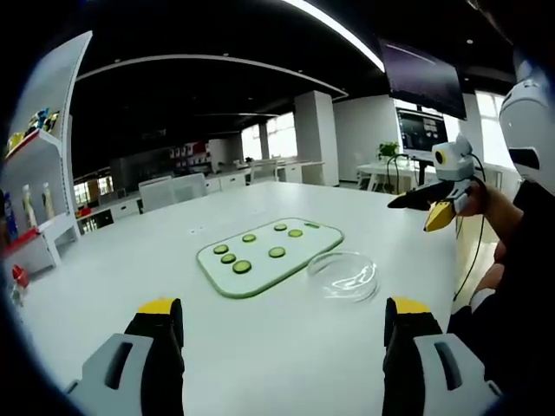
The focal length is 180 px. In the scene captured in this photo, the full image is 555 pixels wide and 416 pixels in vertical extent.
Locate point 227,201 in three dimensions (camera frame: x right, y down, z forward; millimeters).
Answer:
(-267, -49, 859)

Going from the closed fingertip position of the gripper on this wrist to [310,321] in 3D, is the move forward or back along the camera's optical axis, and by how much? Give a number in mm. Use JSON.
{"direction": "forward", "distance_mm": 65}

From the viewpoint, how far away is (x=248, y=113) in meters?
4.976

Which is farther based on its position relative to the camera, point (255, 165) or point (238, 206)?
point (255, 165)

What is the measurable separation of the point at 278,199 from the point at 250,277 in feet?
1.752

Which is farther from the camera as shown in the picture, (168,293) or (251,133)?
(251,133)

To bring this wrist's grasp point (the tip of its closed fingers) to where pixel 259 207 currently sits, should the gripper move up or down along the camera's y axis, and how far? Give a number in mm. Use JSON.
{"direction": "up", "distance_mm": 66}

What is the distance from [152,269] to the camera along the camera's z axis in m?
0.305

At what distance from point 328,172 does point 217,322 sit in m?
4.550

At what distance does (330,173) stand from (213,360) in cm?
468.3

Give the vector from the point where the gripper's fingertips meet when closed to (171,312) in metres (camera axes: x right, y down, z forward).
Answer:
(-0.057, 0.004, -0.050)

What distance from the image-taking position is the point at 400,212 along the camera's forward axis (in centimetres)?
48.9

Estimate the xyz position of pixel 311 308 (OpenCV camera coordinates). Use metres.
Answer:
(0.036, 0.124, 0.208)

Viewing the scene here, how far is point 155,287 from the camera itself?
249mm

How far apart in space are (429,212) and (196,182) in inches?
48.63

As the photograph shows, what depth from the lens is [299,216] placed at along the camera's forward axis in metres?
0.553

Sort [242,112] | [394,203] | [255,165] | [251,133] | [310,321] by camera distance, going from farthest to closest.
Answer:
[251,133] → [242,112] → [255,165] → [394,203] → [310,321]

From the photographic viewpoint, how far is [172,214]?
73.1 centimetres

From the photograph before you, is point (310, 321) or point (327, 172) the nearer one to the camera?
point (310, 321)

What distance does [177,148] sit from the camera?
4.546 metres

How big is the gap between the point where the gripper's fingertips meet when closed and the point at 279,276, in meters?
0.159

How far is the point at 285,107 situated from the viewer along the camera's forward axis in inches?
198.84

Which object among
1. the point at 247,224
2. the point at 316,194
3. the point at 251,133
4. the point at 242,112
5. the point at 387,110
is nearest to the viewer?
the point at 247,224

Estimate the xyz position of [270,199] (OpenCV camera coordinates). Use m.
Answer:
(-0.056, -0.052, 0.801)

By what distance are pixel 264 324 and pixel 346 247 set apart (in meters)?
0.225

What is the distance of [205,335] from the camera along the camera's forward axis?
0.168 m

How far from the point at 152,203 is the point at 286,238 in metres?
0.974
